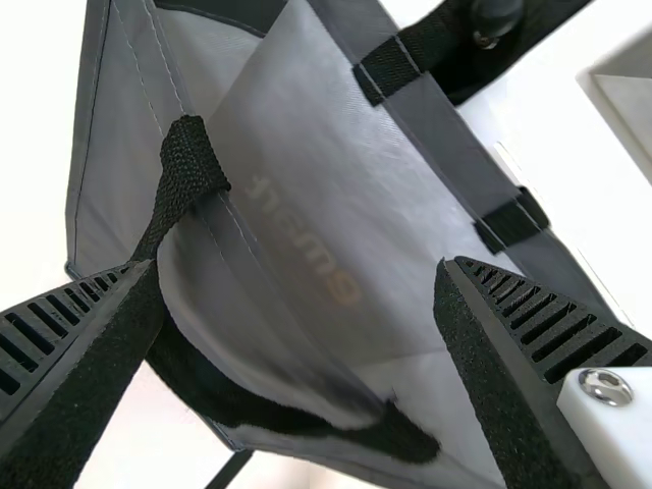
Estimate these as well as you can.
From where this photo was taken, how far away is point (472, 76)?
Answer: Measured from the camera, point (472, 76) is 219 millimeters away.
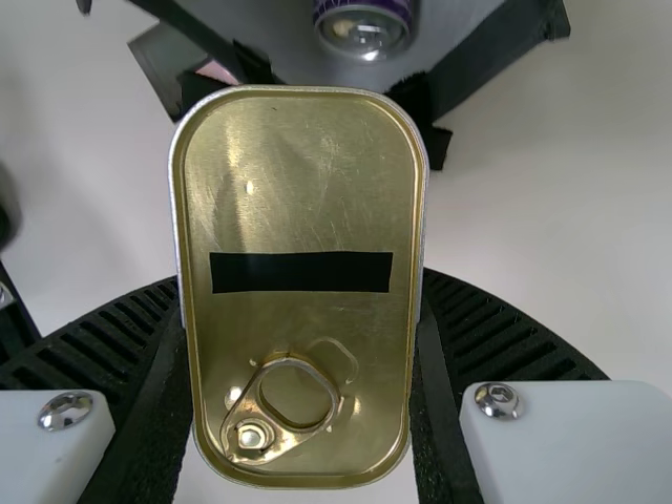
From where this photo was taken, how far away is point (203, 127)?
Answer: Measured from the camera, point (203, 127) is 85 millimeters away.
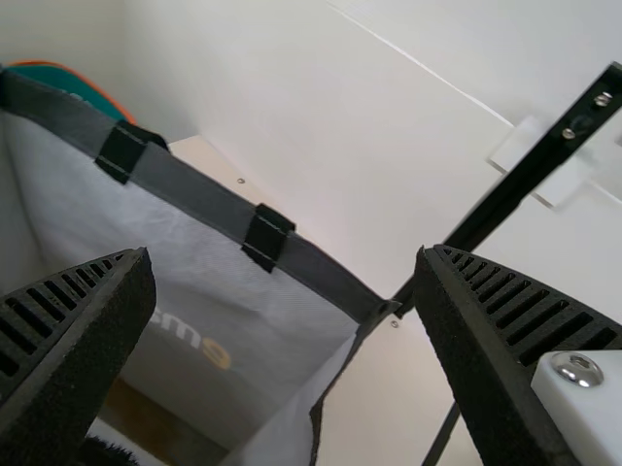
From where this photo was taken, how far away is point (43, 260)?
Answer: Measured from the camera, point (43, 260) is 333 millimeters away.
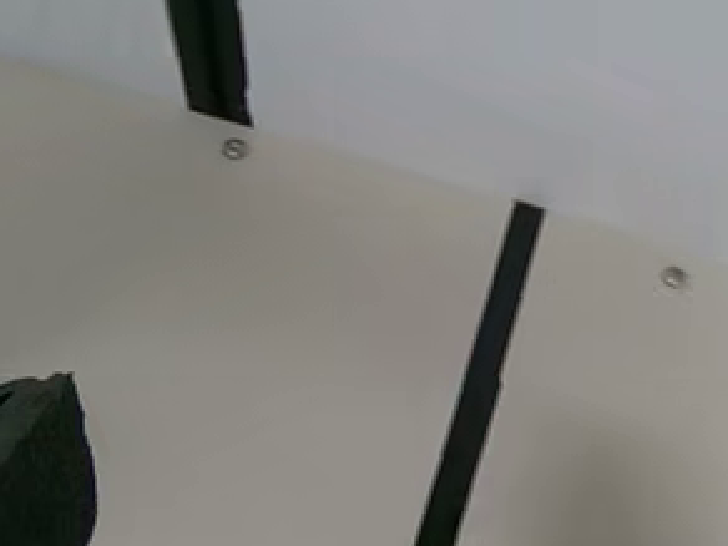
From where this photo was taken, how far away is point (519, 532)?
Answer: Measured from the camera, point (519, 532) is 454 millimeters away.
